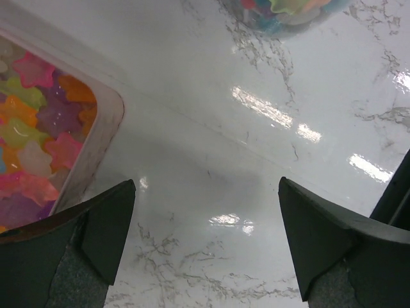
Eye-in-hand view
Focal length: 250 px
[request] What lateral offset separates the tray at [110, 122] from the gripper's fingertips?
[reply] 48 mm to the left
